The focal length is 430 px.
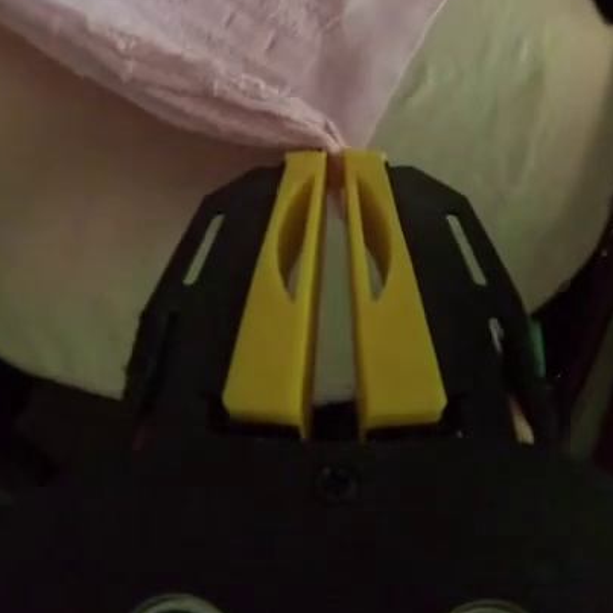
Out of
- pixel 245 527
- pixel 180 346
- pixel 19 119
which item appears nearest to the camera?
pixel 245 527

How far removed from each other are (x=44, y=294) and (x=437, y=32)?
11.21 inches

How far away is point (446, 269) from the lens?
8.2 centimetres

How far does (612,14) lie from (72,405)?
0.526 m

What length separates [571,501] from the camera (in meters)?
0.051

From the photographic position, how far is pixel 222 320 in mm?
78

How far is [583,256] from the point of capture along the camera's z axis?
0.933 feet

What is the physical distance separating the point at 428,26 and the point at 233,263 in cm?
24.2

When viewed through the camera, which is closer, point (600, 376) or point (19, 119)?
point (19, 119)

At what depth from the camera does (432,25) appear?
231 mm

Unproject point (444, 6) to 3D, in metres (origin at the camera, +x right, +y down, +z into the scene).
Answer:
(0.097, -0.200, 0.232)

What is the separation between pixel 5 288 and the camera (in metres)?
0.194

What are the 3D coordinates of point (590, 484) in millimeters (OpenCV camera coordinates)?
(38, 28, 52)

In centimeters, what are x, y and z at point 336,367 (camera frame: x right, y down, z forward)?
(1.7, 3.6, 25.3)

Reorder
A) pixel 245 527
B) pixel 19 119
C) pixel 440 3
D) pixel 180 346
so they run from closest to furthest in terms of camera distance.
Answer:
1. pixel 245 527
2. pixel 180 346
3. pixel 19 119
4. pixel 440 3

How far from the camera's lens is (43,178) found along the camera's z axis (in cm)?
19.0

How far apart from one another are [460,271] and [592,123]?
1.032 ft

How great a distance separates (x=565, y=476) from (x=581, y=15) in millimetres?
411

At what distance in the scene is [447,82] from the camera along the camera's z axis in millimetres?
238

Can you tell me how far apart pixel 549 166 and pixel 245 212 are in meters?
0.269

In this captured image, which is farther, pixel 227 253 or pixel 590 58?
pixel 590 58

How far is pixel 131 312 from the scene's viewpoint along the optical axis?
21.1 cm

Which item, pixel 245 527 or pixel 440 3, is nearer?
pixel 245 527
